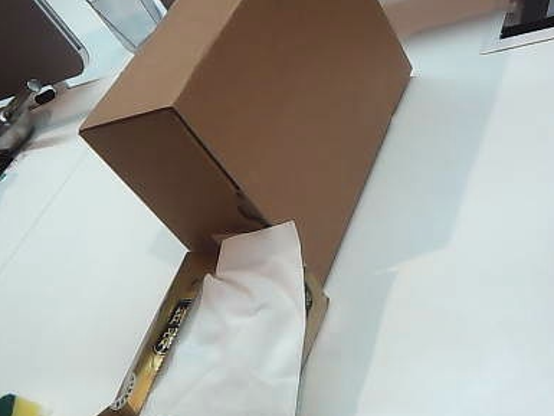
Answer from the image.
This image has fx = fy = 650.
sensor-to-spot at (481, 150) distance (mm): 469
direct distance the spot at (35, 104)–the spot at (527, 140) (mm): 801
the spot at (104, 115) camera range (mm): 396
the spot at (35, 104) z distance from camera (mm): 1023
